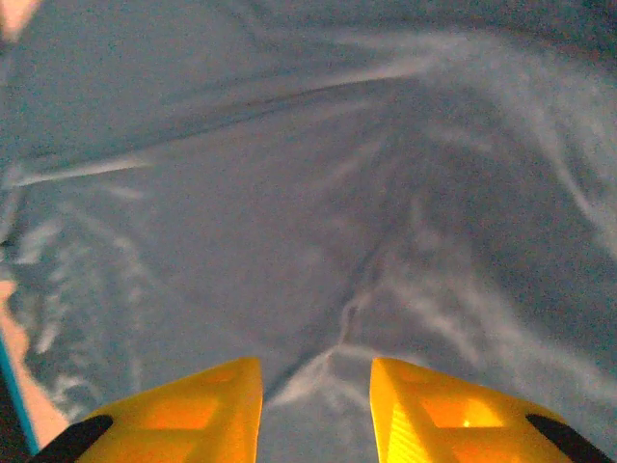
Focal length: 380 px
For the surface at x=506, y=400 and the surface at x=474, y=34, whose distance to the camera is larger?
the surface at x=474, y=34
Which is nearer to the camera, would you say: the surface at x=221, y=247 or the surface at x=502, y=198?
the surface at x=502, y=198
in the picture how much farther away the surface at x=105, y=384 is than the surface at x=368, y=127
21.5 centimetres
How distant is the surface at x=474, y=34 from the surface at x=502, y=198?
6.6 centimetres
At what distance from the camera does the surface at x=591, y=327 appear?
14.8 centimetres
How long would a straight line from the surface at x=368, y=127 to the surface at x=221, y=247 be?
12.8 centimetres
